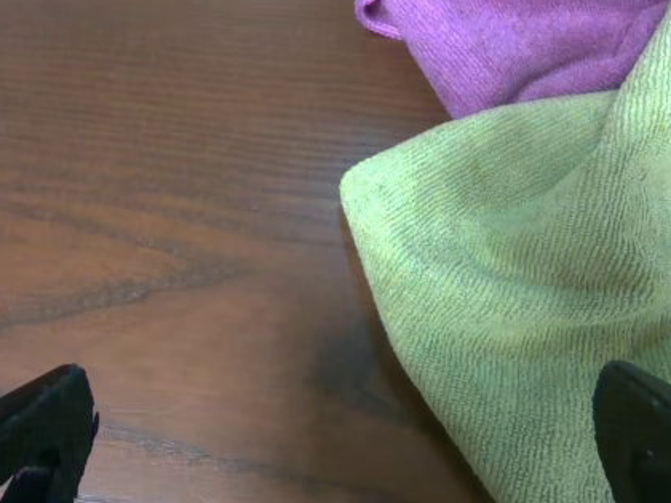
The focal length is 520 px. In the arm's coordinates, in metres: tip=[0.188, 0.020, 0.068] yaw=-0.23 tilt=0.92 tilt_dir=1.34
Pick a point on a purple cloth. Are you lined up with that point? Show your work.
Purple cloth: pixel (523, 8)
Spot straight below the gripper: (335, 441)
Gap right in the image ≈ 0.077 m
Gap up in the image ≈ 0.164 m
Image right, in the arm's axes = (cos(yaw), sin(yaw)) = (cos(-0.23), sin(-0.23)) = (0.974, -0.228)
Image up, in the arm's axes = (-sin(yaw), cos(yaw)) = (0.228, 0.974)
Move = gap right · image right + gap up · image up = 0.077 · (0.974, -0.228) + 0.164 · (0.228, 0.974) = (0.112, 0.142) m
Goal = tip + move = (0.188, 0.020) + (0.112, 0.142) = (0.300, 0.162) m
Length of the move = √(0.112² + 0.142²) = 0.181 m
Lined up (within 0.02 m)? 0.181 ≥ 0.02, so no
